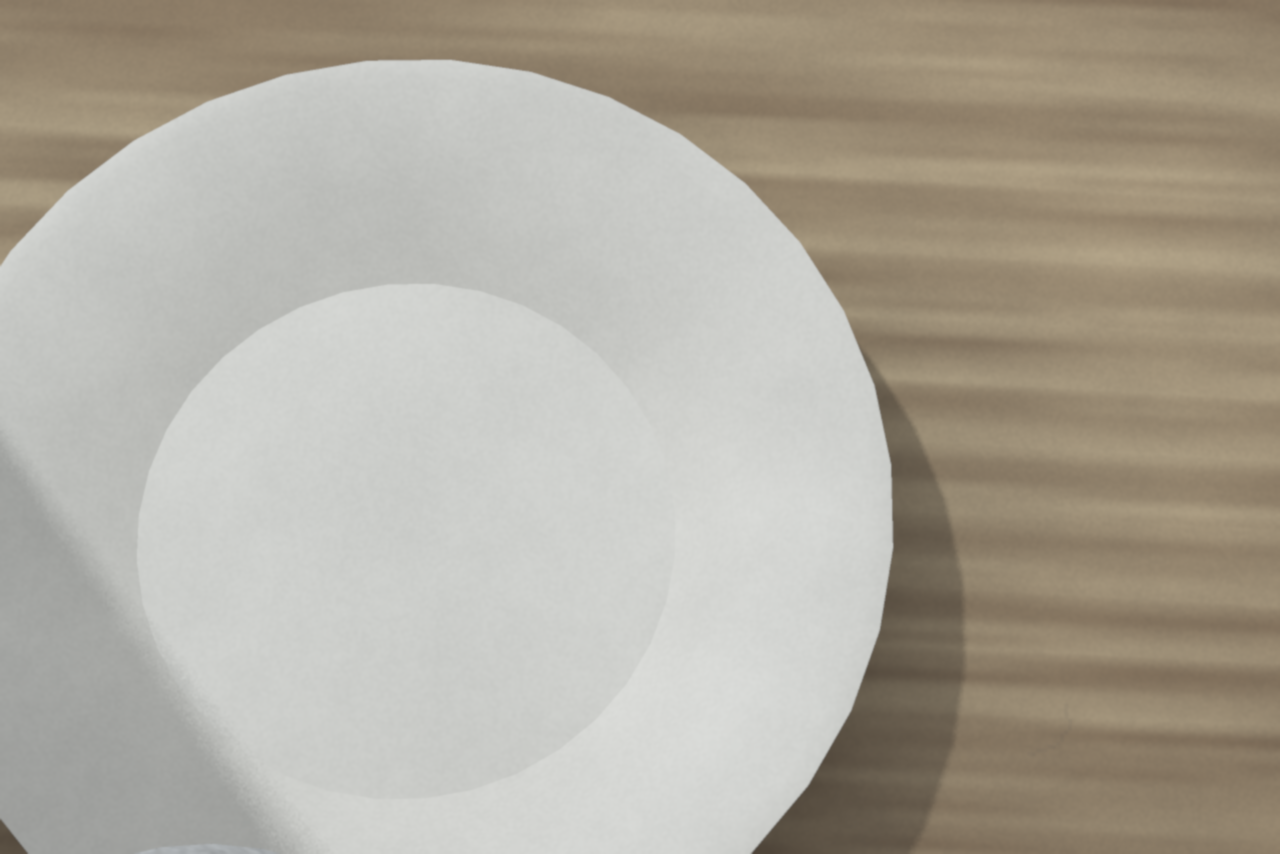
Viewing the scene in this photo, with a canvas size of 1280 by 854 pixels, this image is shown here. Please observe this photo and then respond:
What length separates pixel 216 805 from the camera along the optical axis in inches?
20.42

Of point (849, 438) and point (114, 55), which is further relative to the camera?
point (114, 55)

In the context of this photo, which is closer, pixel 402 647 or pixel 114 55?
pixel 402 647

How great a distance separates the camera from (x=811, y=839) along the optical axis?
52.4 cm

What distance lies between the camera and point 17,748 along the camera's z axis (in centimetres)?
51.7

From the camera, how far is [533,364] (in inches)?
21.43

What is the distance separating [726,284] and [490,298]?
0.120 ft

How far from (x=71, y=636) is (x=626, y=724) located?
81 millimetres

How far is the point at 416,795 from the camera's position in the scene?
0.524 meters

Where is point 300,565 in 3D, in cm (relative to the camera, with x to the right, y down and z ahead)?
(-5.0, 2.0, 53.5)

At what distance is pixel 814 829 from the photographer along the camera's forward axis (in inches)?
20.64

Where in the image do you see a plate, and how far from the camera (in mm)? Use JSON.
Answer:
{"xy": [426, 484], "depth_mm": 539}

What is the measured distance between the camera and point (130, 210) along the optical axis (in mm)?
543

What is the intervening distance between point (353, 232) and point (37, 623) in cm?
7.6

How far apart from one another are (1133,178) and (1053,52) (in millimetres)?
24

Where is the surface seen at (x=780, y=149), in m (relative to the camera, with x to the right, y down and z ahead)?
(0.022, -0.043, 0.559)

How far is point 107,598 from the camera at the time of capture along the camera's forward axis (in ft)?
1.745
